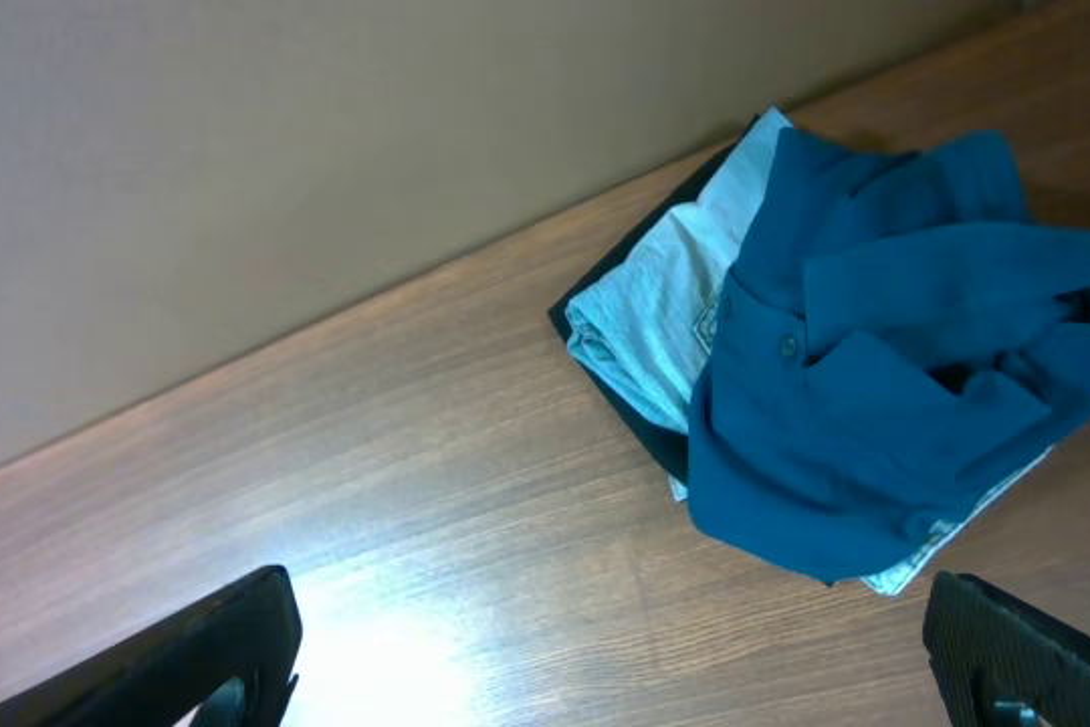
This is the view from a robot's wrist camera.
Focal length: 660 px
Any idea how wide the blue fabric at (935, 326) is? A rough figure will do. ~0.20 m.
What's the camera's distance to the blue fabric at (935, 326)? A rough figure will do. ~0.32 m.
